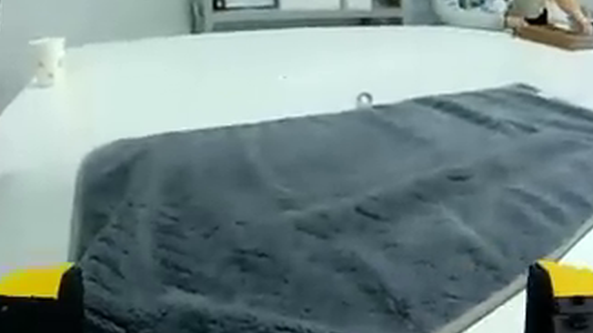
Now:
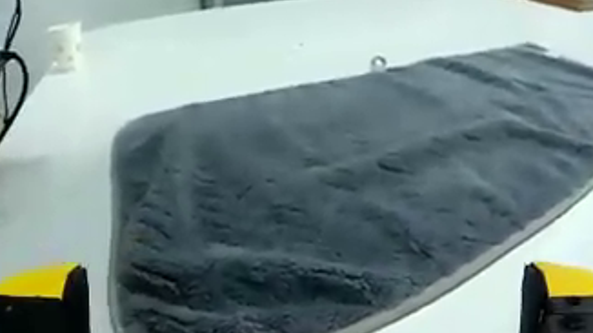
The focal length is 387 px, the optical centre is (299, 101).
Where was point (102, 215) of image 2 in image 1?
[60, 245]
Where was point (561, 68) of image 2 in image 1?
[554, 109]
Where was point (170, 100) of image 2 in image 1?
[144, 127]
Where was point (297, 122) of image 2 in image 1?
[273, 159]
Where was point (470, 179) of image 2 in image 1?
[454, 227]
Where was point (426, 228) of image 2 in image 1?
[404, 283]
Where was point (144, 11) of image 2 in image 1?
[134, 32]
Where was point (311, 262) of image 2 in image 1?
[275, 319]
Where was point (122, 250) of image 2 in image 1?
hidden
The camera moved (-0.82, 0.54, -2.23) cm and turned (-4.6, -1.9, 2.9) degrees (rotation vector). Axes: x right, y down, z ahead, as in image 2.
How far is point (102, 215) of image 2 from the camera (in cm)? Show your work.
Same point in image 1: (60, 245)
Lens distortion: too large to triangulate
Estimated depth ≈ 26.0 cm
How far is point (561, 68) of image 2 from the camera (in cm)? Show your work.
Same point in image 1: (554, 109)
Lens distortion: too large to triangulate
Estimated depth ≈ 51.0 cm
